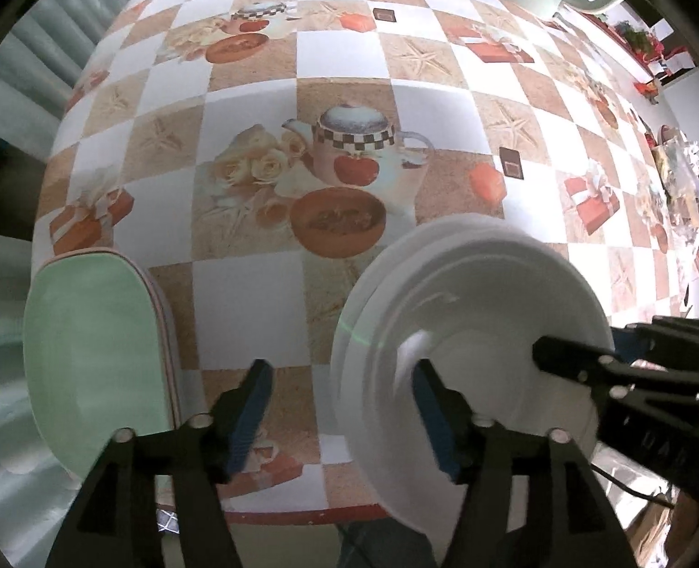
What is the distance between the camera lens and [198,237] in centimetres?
14.4

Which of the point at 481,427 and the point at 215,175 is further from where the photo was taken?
the point at 215,175

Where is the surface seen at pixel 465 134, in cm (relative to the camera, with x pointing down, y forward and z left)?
(-10.2, 16.3, -7.9)

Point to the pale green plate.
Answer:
[90, 361]

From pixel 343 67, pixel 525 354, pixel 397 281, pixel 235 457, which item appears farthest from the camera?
pixel 343 67

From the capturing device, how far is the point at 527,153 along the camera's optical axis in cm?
16.8

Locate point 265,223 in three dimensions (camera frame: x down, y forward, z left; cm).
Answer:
(-3.4, 14.9, 4.6)

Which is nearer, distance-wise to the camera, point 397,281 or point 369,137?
point 397,281

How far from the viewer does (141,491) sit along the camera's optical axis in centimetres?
4.4

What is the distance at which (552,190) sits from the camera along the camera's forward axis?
16.9 centimetres

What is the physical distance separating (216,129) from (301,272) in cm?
11.1

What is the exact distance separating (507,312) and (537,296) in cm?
1.9

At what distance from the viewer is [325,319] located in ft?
0.489

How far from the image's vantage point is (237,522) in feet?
0.442

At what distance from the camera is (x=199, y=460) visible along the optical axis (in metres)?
0.055

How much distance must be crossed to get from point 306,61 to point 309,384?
0.215 m

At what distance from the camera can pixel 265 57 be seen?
6.02 inches

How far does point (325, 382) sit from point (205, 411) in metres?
0.075
